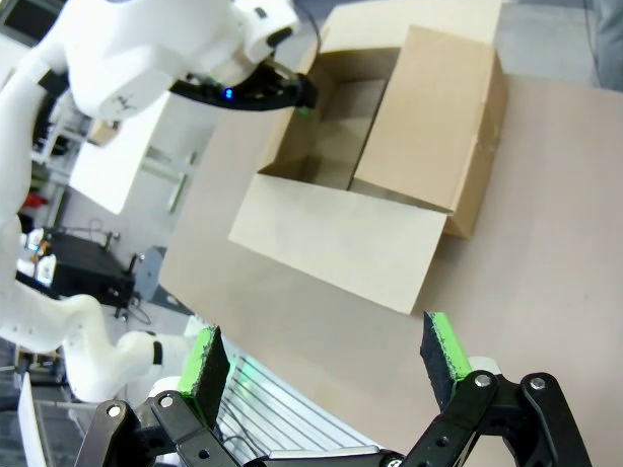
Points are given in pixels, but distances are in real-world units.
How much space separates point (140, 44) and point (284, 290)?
0.477m

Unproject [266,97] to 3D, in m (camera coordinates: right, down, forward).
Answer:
(-0.054, -0.164, 0.424)

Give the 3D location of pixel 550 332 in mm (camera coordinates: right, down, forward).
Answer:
(292, 119, 375)

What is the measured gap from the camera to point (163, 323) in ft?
7.697

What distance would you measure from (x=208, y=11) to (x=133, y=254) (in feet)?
10.102

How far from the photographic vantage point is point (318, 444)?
2.204 feet

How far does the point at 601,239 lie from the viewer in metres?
0.361

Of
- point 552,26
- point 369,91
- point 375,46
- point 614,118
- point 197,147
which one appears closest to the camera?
point 614,118

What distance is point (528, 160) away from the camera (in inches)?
17.57

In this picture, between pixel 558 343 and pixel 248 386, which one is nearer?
pixel 558 343

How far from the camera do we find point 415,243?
15.93 inches

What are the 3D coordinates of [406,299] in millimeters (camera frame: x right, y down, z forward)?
(104, 71, 390)

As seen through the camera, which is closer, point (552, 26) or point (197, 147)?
point (552, 26)

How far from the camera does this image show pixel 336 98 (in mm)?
693

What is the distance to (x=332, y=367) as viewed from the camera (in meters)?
0.549

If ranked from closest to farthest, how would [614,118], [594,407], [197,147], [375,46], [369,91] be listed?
[594,407], [614,118], [375,46], [369,91], [197,147]

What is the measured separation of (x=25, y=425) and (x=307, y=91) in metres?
3.071

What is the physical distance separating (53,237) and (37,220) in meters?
3.100

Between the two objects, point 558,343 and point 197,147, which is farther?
point 197,147

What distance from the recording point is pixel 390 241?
426 mm

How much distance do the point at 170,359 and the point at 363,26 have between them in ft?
2.627

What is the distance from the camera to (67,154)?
4617mm

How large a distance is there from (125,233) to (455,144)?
346.8cm
